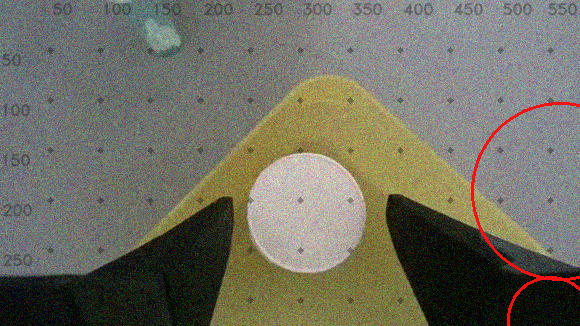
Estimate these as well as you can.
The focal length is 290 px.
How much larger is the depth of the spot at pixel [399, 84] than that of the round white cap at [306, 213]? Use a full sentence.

Relative to the camera, the spot at pixel [399, 84] is deeper than the round white cap at [306, 213] by 0.079 m.

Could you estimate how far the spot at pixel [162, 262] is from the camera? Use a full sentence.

Looking through the camera, the spot at pixel [162, 262] is about 0.062 m away.

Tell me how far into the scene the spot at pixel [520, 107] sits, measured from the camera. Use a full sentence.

The spot at pixel [520, 107] sits 0.188 m from the camera.

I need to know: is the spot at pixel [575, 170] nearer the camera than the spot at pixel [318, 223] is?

no

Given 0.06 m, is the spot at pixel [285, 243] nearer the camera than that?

no

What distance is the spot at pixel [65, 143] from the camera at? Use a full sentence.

The scene depth at the spot at pixel [65, 143] is 0.192 m.

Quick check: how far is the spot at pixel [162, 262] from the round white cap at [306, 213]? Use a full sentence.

The round white cap at [306, 213] lies at a distance from the spot at pixel [162, 262] of about 0.062 m.

